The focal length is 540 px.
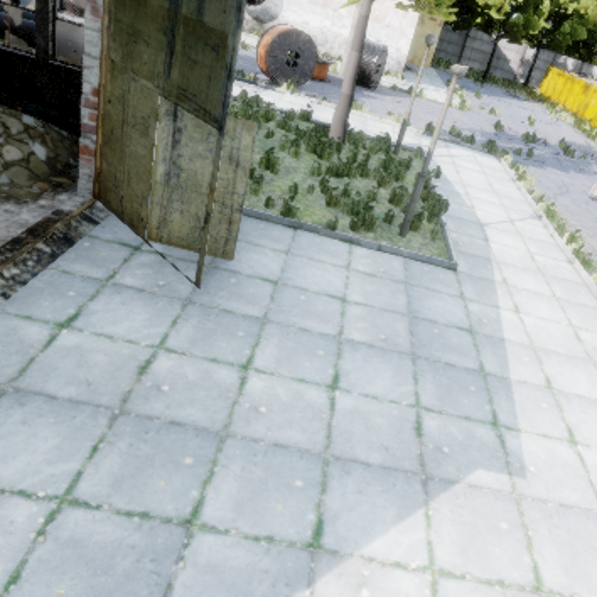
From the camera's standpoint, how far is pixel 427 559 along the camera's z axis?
4637 millimetres

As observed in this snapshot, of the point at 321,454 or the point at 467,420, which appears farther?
the point at 467,420

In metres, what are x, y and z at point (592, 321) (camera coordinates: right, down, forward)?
(5.32, 0.41, 9.11)

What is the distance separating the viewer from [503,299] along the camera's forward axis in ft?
29.8

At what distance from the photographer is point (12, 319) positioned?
6.24 m

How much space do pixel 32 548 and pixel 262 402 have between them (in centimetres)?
230

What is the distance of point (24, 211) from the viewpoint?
26.3 ft

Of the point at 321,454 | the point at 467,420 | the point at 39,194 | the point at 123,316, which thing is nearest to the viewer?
the point at 321,454

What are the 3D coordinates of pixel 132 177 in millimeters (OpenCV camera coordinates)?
(-2238, -1697, 7807)

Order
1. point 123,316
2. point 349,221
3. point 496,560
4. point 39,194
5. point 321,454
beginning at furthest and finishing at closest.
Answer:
point 349,221, point 39,194, point 123,316, point 321,454, point 496,560

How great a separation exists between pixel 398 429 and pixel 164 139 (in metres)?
4.64

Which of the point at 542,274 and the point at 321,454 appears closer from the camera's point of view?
the point at 321,454

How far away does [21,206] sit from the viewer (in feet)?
26.6

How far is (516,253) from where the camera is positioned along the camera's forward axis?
1107cm

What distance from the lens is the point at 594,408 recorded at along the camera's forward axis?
6.89 metres

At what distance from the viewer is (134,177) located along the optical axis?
306 inches

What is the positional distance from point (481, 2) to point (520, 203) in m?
32.5

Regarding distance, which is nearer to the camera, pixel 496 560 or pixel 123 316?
pixel 496 560

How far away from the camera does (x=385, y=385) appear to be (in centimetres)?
648

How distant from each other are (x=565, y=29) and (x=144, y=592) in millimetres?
51835

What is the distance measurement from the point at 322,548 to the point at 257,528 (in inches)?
22.1

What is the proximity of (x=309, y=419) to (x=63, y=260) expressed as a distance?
388 cm

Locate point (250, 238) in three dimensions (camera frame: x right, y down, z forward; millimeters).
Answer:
(-729, -1003, 8987)
